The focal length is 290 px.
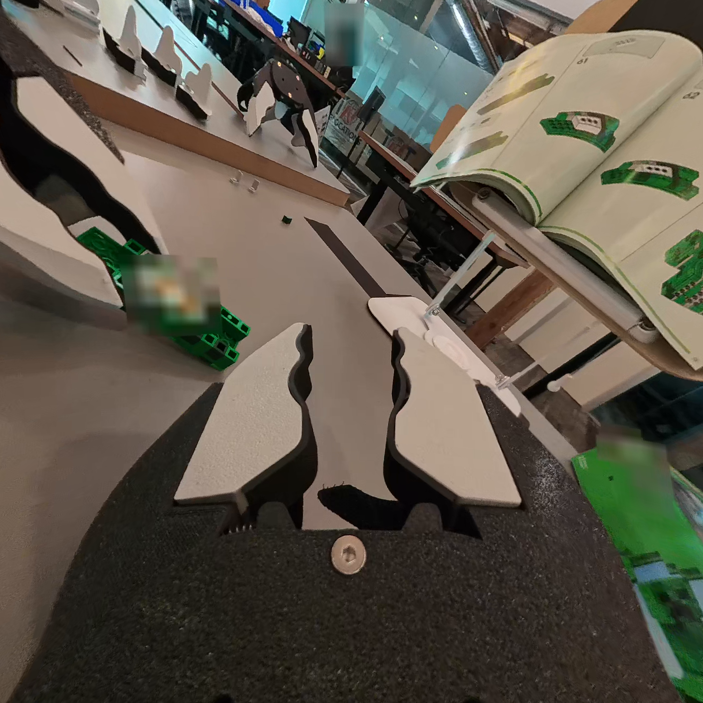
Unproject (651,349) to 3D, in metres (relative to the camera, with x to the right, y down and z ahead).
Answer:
(0.257, -0.002, 0.253)

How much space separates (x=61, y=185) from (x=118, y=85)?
29.8 centimetres

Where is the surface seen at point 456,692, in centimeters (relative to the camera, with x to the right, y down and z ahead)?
(1.3, 4.3, 3.7)

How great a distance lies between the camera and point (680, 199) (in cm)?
23.4

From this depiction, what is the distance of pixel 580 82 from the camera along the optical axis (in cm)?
26.0

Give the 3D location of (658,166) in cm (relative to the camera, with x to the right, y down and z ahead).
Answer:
(25.1, -15.1, 24.2)

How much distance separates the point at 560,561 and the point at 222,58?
15.834 feet

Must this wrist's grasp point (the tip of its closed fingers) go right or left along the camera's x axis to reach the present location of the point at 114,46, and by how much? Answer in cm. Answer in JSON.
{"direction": "left", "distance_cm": 30.6}

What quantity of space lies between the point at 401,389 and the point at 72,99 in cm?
21.1

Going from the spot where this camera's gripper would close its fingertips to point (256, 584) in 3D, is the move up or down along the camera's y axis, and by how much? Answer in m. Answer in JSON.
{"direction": "down", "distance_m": 0.046}

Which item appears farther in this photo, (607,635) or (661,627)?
(661,627)

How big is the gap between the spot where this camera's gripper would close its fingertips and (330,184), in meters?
0.529

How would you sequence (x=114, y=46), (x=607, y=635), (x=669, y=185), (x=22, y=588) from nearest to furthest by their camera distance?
1. (x=607, y=635)
2. (x=22, y=588)
3. (x=669, y=185)
4. (x=114, y=46)

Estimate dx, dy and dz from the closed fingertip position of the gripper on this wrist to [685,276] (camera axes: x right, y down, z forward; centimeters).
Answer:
(26.4, -5.0, 9.0)

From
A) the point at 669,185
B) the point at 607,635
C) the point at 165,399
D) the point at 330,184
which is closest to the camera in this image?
the point at 607,635

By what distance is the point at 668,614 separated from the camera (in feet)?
0.705

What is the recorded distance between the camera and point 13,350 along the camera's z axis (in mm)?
136

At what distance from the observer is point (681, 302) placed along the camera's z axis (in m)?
0.234

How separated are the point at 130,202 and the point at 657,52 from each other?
0.421 metres

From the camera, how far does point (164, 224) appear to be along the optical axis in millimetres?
260

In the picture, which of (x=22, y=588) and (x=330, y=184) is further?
(x=330, y=184)

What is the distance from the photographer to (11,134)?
129mm

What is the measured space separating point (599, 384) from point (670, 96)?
3.630m

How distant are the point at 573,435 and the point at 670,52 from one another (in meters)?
2.866

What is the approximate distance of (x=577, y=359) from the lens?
1224mm

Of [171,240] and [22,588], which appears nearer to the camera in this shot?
[22,588]

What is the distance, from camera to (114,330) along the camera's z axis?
0.555 feet
